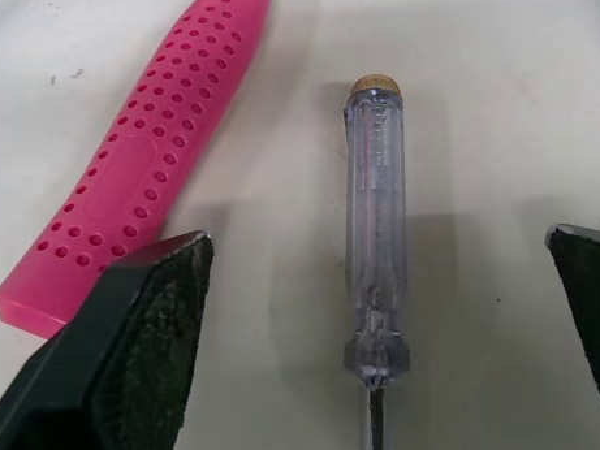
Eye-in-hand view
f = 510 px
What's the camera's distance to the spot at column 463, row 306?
Around 10.5 cm.
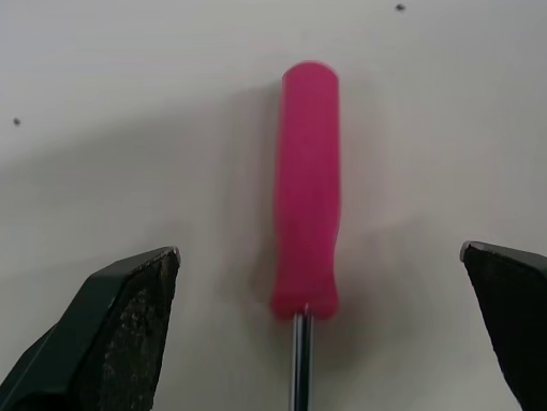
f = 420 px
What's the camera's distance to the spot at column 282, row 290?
Around 10.8 cm.
